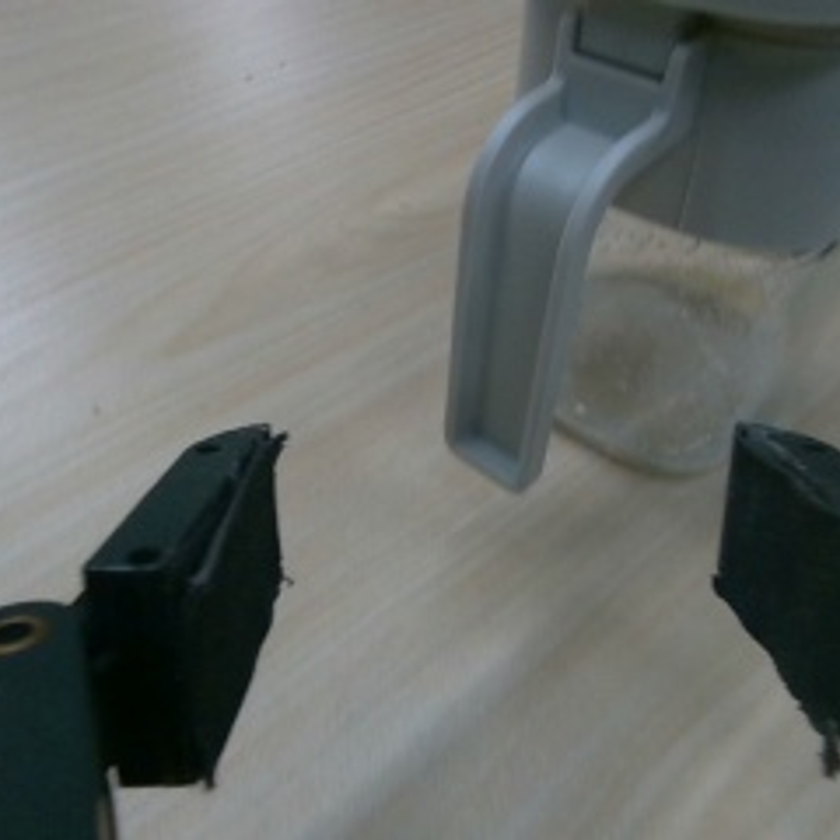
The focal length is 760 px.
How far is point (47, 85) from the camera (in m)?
0.334
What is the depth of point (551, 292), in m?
0.125
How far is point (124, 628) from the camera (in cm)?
6.7
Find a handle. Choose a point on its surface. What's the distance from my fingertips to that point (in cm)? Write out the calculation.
Where the fingertips would meet: at (505, 470), depth ≈ 11.4 cm
Handle: at (586, 131), depth ≈ 12.3 cm
Ahead = object depth - fingertip depth = 12.3 - 11.4 = 0.9 cm
Right of the fingertips ≈ 1.4 cm
Down from the fingertips ≈ -5.5 cm
Total distance = √(ahead² + right² + down²) = √(0.9² + 1.4² + (-5.5)²) = 5.7 cm
